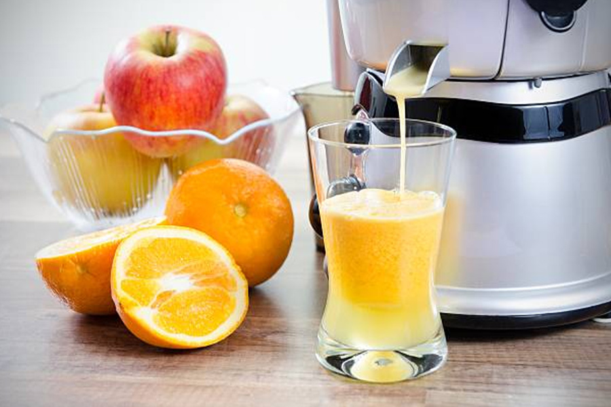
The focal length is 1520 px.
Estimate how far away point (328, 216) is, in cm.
79.4
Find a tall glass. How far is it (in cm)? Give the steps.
Pixel: (381, 245)
Endpoints: (379, 119), (381, 381)
Size in the image = sqrt((381 - 379)**2 + (381 - 119)**2) = 262 px
True size ~ 13.7 cm
Distance = focal length * true size / size in the image = 1520 * 13.7 / 262 = 79.5 cm
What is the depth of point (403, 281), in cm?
79.0
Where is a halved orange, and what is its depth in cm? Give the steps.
Pixel: (177, 288)
Endpoints: (115, 260), (244, 317)
Size in the image = sqrt((244 - 115)**2 + (317 - 260)**2) = 141 px
True size ~ 7.8 cm
Distance = focal length * true size / size in the image = 1520 * 7.8 / 141 = 84.1 cm
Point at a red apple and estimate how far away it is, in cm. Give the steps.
Pixel: (166, 86)
Endpoints: (139, 150), (189, 29)
Size in the image = sqrt((189 - 139)**2 + (150 - 29)**2) = 131 px
True size ~ 8.4 cm
Distance = focal length * true size / size in the image = 1520 * 8.4 / 131 = 97.5 cm
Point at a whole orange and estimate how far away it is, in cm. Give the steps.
Pixel: (236, 213)
Endpoints: (184, 172), (288, 254)
Size in the image = sqrt((288 - 184)**2 + (254 - 172)**2) = 132 px
True size ~ 7.7 cm
Distance = focal length * true size / size in the image = 1520 * 7.7 / 132 = 88.7 cm
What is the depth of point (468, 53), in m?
0.784
